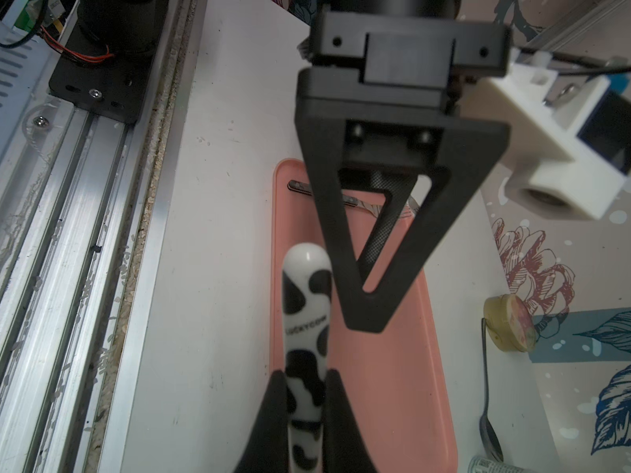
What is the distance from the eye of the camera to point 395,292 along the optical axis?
4.07 inches

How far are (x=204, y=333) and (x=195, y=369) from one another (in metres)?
0.029

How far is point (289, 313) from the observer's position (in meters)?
0.081

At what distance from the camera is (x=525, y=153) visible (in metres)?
0.126

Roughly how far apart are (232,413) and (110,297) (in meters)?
0.144

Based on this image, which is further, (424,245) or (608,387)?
(608,387)

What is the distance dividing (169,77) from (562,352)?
81.9 cm

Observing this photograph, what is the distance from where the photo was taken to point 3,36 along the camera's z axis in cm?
22.2

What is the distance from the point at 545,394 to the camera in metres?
0.564

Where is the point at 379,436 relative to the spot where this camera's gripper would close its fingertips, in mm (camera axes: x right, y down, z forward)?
(78, 168, 220)

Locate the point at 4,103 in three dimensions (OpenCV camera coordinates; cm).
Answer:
(-26.3, -10.4, 21.1)

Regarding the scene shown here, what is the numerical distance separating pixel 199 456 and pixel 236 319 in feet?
0.346

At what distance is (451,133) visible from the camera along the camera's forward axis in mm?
84

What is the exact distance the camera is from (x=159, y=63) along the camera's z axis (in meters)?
0.308

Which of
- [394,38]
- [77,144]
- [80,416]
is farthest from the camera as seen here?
[77,144]

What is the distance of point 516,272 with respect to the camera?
638 mm

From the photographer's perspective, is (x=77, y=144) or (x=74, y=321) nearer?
(x=74, y=321)

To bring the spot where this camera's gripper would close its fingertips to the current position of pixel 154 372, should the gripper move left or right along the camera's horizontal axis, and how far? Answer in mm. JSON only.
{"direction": "left", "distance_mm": 132}

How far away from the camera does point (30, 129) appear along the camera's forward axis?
218 mm

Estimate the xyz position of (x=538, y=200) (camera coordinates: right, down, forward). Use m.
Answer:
(0.109, -0.017, 0.136)

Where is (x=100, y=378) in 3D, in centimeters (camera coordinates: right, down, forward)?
(-17.5, 10.8, 20.9)

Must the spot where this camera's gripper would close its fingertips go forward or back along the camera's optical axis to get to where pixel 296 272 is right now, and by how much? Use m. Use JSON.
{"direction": "back", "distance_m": 0.018}

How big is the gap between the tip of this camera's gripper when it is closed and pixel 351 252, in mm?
48

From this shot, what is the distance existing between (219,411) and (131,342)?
9.5cm

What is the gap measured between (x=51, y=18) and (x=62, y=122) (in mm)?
100

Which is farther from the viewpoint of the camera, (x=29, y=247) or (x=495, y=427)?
(x=495, y=427)

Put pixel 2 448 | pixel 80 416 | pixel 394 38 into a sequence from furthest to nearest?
pixel 80 416 → pixel 2 448 → pixel 394 38
